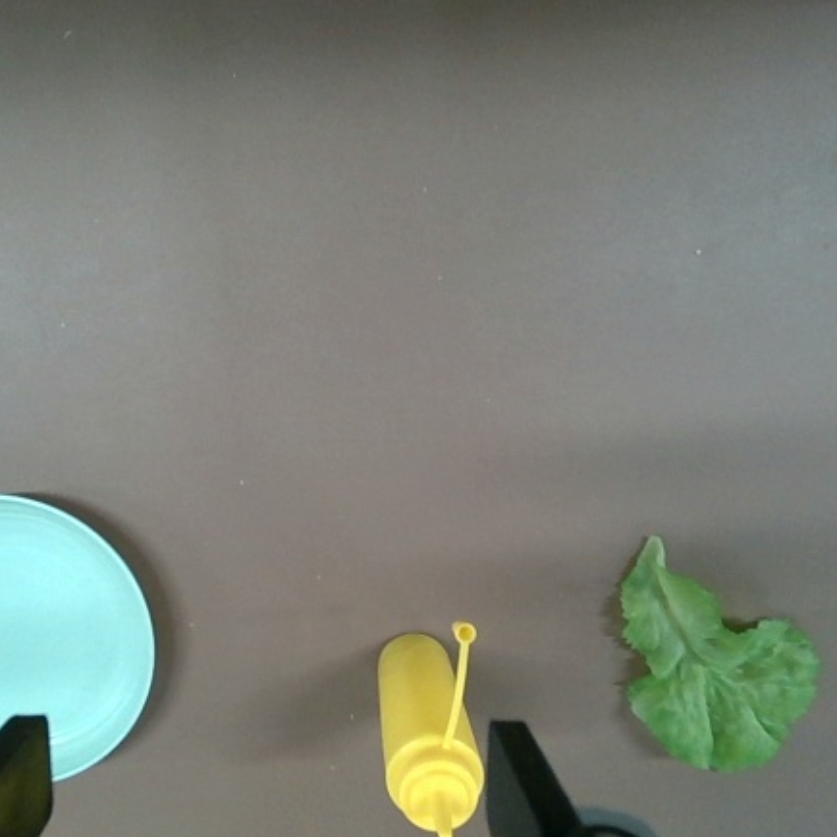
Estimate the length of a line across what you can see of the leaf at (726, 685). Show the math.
Physical span ≈ 13.3 cm
Edges: (627, 621), (790, 727)
Span in the image = sqrt((790 - 627)^2 + (727 - 621)^2) = 194 px
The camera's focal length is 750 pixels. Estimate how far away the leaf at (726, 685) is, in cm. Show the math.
Depth = focal length * physical span / span in the image = 750 * 13.3 / 194 = 51.4 cm
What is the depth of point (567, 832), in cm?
11.2
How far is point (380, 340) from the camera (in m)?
0.464
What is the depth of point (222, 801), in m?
0.517
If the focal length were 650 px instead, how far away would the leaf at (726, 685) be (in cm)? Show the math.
Depth = focal length * physical span / span in the image = 650 * 13.3 / 194 = 44.6 cm
